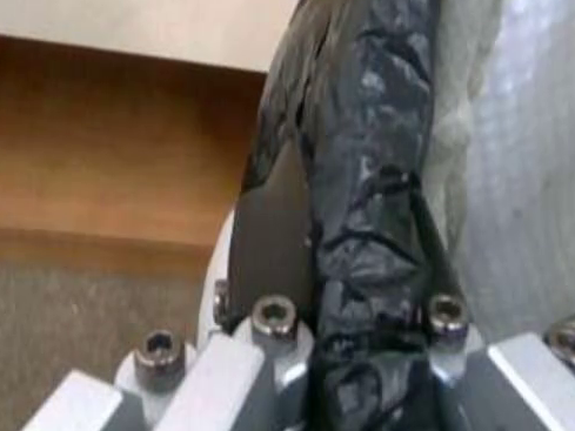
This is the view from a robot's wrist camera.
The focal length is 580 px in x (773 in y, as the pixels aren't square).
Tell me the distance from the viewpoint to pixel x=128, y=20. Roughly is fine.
46 cm.
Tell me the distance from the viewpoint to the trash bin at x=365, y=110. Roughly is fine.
10 cm.
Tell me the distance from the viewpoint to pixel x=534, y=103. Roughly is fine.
12 cm.
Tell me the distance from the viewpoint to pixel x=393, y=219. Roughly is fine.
10 cm.
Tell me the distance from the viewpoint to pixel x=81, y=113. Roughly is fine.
72 cm.
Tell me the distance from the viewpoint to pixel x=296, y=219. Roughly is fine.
11 cm.
